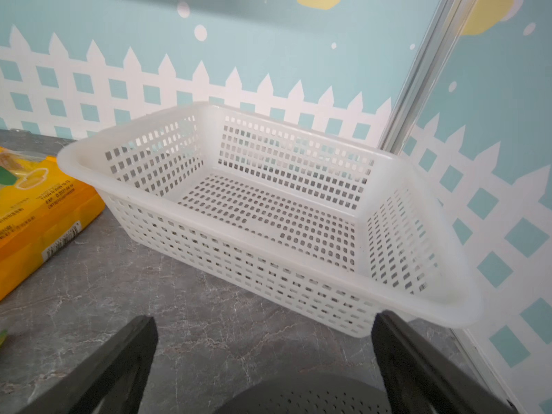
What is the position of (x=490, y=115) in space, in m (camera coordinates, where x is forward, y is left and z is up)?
(0.316, -0.281, 0.112)

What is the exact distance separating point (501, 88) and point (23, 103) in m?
0.776

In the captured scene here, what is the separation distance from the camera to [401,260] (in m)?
0.252

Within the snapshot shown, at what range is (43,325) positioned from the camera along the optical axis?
0.187 meters

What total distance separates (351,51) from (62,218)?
485mm

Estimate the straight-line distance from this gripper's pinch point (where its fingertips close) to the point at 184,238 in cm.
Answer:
14.3

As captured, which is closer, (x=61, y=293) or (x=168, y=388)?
(x=168, y=388)

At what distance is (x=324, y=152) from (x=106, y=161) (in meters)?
0.293

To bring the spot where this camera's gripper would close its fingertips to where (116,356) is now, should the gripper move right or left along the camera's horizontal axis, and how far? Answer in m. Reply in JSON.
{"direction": "left", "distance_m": 0.046}

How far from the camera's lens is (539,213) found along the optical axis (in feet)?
0.849

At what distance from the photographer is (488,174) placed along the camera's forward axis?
313mm

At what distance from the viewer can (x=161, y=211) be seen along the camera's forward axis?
0.167 metres

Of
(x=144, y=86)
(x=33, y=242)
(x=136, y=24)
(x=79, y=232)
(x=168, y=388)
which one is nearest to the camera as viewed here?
(x=168, y=388)

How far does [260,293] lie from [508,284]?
28.4cm

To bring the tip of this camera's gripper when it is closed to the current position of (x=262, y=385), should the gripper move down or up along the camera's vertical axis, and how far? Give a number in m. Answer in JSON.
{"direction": "down", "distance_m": 0.085}

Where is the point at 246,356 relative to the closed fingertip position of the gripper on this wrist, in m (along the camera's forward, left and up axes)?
(0.109, 0.022, -0.074)

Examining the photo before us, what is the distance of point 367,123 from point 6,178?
21.92 inches

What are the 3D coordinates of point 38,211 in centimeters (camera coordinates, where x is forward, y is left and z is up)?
(20.5, 22.3, -0.4)

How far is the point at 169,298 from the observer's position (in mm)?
228

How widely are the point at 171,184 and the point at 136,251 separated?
0.109m

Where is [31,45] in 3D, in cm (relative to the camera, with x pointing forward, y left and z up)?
(36.6, 41.9, 25.7)

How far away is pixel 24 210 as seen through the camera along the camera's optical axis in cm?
19.9

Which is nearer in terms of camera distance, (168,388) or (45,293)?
(168,388)

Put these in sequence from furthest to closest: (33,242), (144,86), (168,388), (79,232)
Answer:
(144,86)
(79,232)
(33,242)
(168,388)

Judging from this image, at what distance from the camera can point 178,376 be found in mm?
182

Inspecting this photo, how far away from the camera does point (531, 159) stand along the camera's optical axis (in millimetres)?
269

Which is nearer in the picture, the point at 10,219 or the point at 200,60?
the point at 10,219
